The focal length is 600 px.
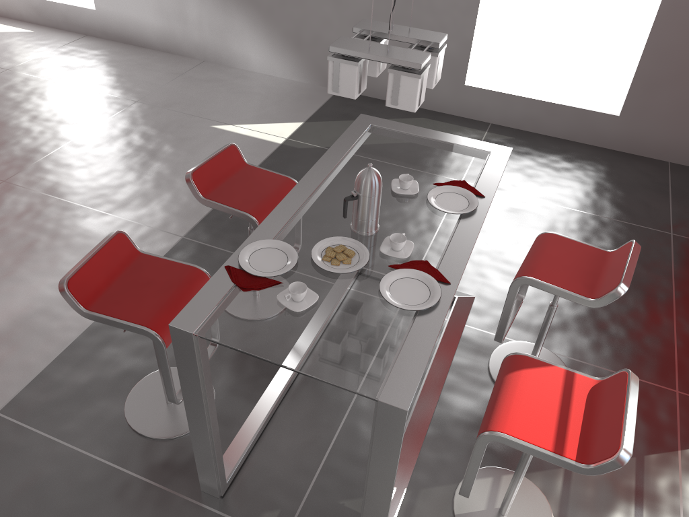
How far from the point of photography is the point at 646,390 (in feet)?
10.1

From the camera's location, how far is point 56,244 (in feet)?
12.3

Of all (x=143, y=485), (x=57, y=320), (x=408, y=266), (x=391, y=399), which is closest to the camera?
(x=391, y=399)

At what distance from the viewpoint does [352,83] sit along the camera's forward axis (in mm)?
1880

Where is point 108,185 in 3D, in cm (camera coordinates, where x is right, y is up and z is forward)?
(-169, 52, 429)

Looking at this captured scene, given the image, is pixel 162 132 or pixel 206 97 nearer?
pixel 162 132

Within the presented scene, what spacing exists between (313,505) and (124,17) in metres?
5.59

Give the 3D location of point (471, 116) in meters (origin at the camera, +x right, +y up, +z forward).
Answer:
(1.15, 1.28, 5.40)

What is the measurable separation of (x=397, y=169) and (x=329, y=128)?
8.37ft

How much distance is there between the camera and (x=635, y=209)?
4.38 metres

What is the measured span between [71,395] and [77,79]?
151 inches

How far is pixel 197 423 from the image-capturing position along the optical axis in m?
2.19

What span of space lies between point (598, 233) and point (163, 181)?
10.2 feet

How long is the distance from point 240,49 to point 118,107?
4.53 feet

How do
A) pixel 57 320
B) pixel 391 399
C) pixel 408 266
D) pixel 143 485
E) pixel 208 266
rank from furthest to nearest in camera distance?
pixel 208 266
pixel 57 320
pixel 143 485
pixel 408 266
pixel 391 399

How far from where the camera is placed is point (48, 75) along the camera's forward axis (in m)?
5.69

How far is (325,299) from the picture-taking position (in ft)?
6.62

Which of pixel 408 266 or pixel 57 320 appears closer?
pixel 408 266

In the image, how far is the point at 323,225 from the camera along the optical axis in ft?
7.71

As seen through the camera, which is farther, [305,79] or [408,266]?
[305,79]

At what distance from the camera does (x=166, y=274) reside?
2468mm

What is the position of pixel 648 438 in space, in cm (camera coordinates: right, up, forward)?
(145, -86, 284)

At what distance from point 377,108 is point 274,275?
3.73 m
